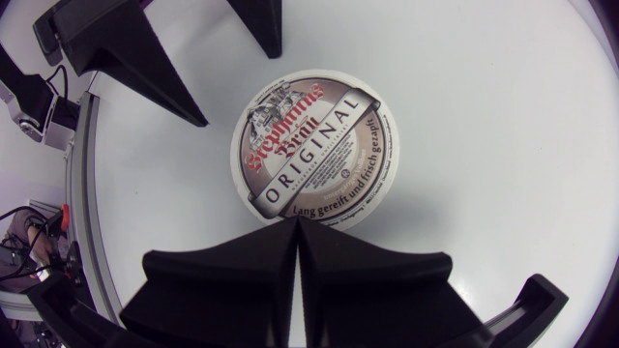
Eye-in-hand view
Is the camera closer to point 238,171 than to point 443,229? Write 1 for yes and 0 for no.
0

Nearer to camera: point 215,18, or point 426,154?
point 426,154

How far is the coaster at 314,154 from where the picture was taken? Use centimeters.
12.3 cm

Who's closer to the camera, point 331,132 or point 193,145?
point 331,132

